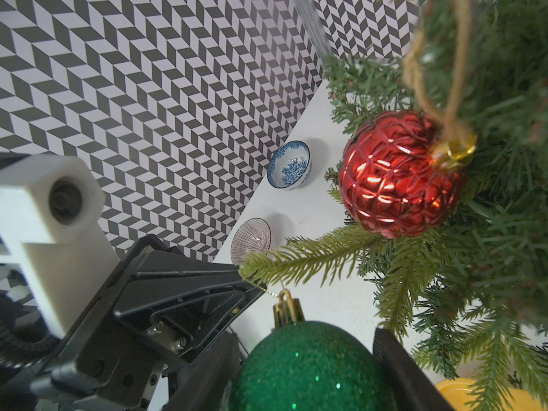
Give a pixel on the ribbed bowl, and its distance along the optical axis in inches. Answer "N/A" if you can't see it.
(251, 240), 23.0 inches

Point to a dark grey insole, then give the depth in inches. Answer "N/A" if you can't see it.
N/A

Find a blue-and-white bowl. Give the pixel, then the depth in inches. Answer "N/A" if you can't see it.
(289, 165), 25.0 inches

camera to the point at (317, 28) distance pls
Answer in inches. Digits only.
26.5

